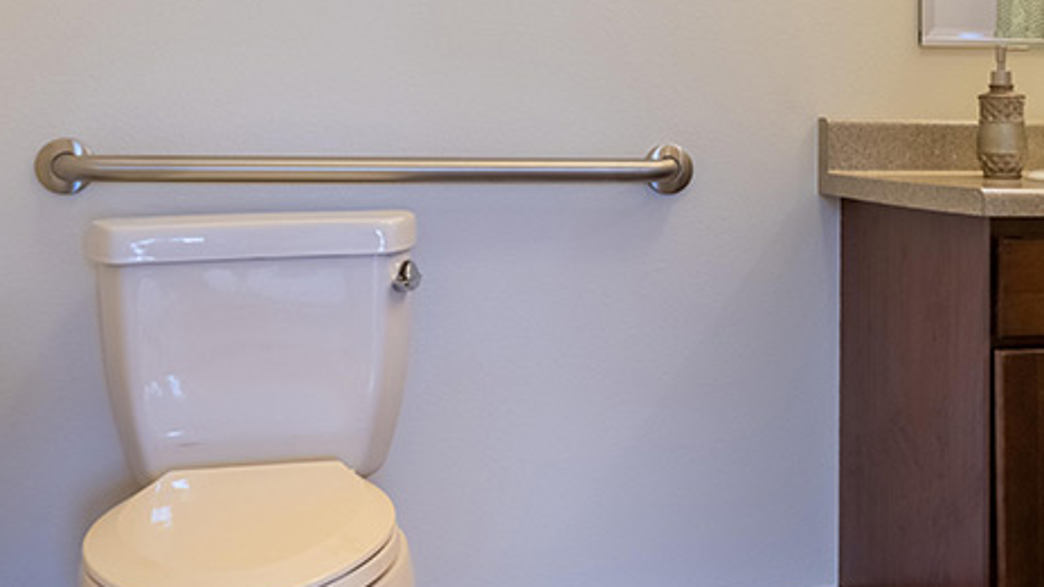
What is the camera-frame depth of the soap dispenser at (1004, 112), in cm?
203.7
